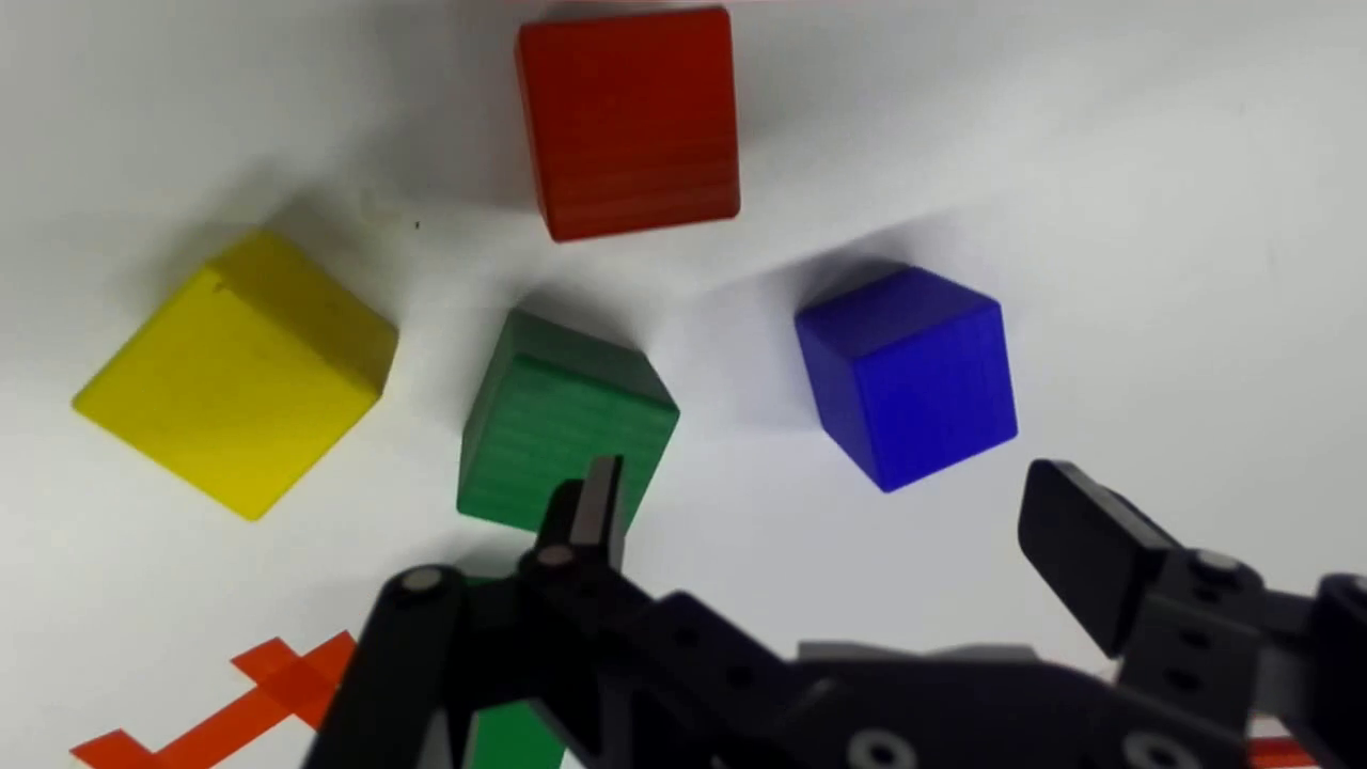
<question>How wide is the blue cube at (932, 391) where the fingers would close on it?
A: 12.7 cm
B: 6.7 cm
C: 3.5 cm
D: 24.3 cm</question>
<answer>B</answer>
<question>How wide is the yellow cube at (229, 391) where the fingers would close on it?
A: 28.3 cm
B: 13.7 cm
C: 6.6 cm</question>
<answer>C</answer>
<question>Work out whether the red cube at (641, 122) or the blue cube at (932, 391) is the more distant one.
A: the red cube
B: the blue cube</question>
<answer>B</answer>
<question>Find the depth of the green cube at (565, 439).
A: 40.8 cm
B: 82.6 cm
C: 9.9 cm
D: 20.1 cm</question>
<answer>D</answer>
